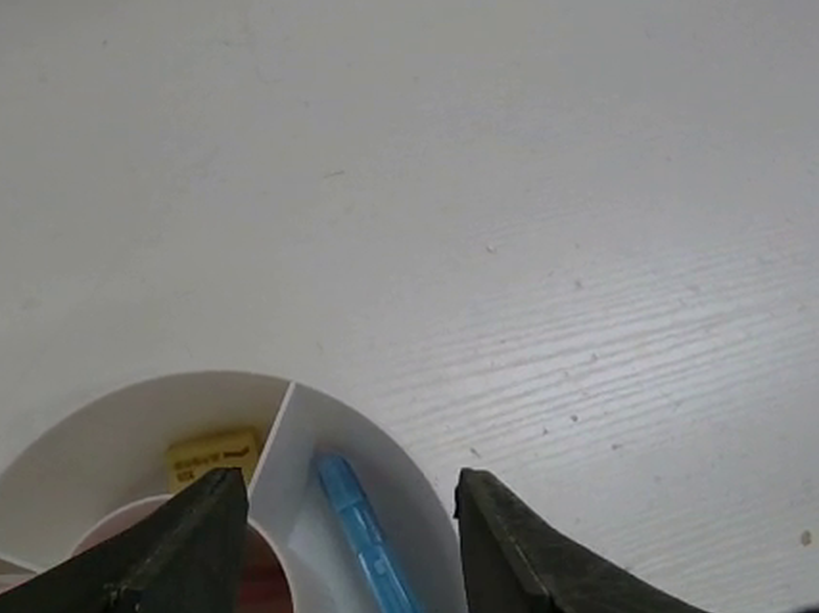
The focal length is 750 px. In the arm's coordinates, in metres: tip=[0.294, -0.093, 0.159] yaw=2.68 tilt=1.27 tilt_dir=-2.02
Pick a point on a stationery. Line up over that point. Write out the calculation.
Stationery: pixel (378, 573)
Where the gripper would land: (372, 549)
Offset right in the image ≈ 0.001 m
Offset up in the image ≈ -0.007 m
Image right, in the arm's axes = (cos(yaw), sin(yaw)) = (cos(2.68), sin(2.68)) = (-0.895, 0.445)
Image up, in the arm's axes = (-sin(yaw), cos(yaw)) = (-0.445, -0.895)
Move = offset right × image right + offset up × image up = 0.001 × (-0.895, 0.445) + (-0.007) × (-0.445, -0.895) = (0.002, 0.007) m
Goal = tip + move = (0.294, -0.093) + (0.002, 0.007) = (0.296, -0.086) m
Length of the move = √(0.002² + 0.007²) = 0.007 m
Lined up before the move (within 0.02 m)? 0.007 < 0.02, so yes
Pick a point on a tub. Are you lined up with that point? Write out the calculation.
Tub: pixel (154, 397)
Where the gripper would land: (372, 549)
Offset right in the image ≈ -0.063 m
Offset up in the image ≈ 0.044 m
Image right, in the arm's axes = (cos(yaw), sin(yaw)) = (cos(2.68), sin(2.68)) = (-0.895, 0.445)
Image up, in the arm's axes = (-sin(yaw), cos(yaw)) = (-0.445, -0.895)
Move = offset right × image right + offset up × image up = -0.063 × (-0.895, 0.445) + 0.044 × (-0.445, -0.895) = (0.037, -0.067) m
Goal = tip + move = (0.294, -0.093) + (0.037, -0.067) = (0.331, -0.160) m
Length of the move = √(0.037² + (-0.067)²) = 0.077 m
Lined up (within 0.02 m)? 0.077 ≥ 0.02, so no
